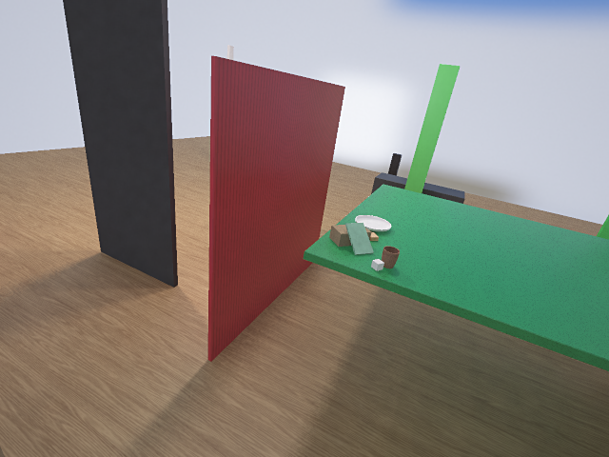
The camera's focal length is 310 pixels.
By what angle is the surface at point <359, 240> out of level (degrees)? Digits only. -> 37
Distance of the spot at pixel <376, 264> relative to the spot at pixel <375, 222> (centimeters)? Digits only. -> 39
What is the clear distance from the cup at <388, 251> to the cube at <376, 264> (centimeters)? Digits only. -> 1
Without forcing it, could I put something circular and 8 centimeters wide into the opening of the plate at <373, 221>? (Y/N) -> Y
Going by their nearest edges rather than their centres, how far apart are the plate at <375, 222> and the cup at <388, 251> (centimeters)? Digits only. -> 21
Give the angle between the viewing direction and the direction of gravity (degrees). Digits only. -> 66
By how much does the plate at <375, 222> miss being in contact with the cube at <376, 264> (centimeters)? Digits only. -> 25
